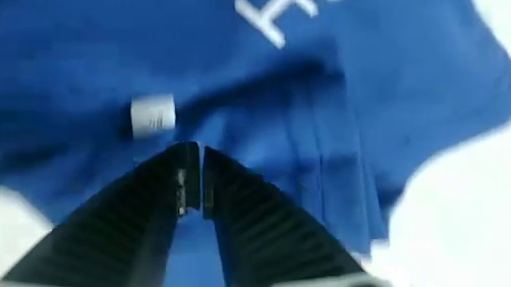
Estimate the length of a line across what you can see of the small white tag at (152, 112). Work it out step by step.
Physical span ≈ 1.3 cm
Edges: (150, 96), (155, 133)
Span in the image = √((155 − 150)² + (133 − 96)²) = 37 px
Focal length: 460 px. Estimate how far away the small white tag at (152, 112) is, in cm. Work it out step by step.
Distance = focal length × physical span ÷ span in the image = 460 × 1.3 ÷ 37 = 16.2 cm
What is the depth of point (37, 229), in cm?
17.5
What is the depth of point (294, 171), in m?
0.156
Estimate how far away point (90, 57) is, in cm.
14.2
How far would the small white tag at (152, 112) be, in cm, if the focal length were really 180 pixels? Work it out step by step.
Distance = focal length × physical span ÷ span in the image = 180 × 1.3 ÷ 37 = 6.3 cm
